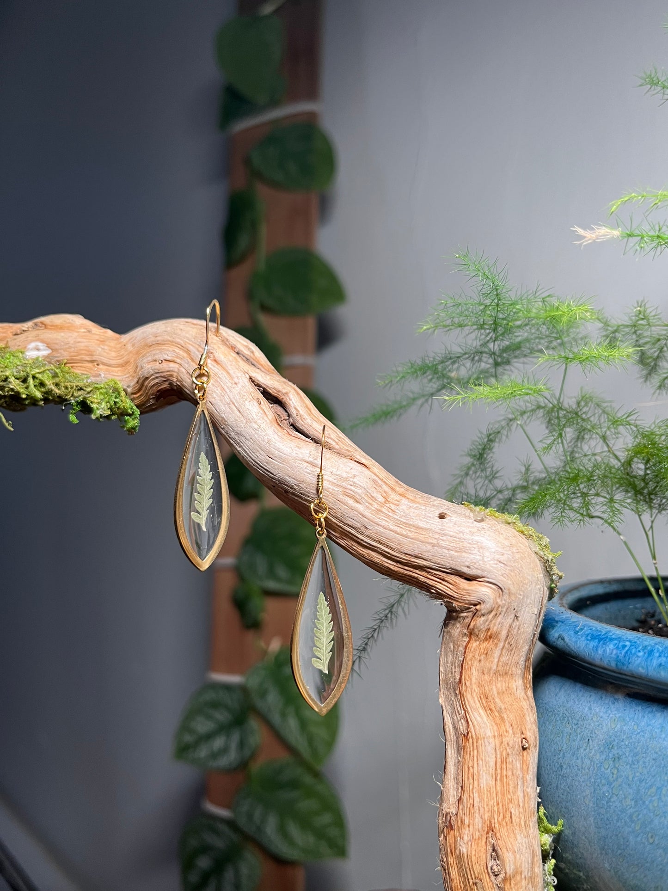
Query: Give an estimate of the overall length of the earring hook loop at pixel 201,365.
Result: About 1 inch
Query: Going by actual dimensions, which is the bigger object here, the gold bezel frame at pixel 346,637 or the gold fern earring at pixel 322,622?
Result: The gold fern earring
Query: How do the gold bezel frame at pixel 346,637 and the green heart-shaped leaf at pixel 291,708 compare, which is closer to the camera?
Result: The gold bezel frame
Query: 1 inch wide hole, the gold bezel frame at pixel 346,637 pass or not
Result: Yes
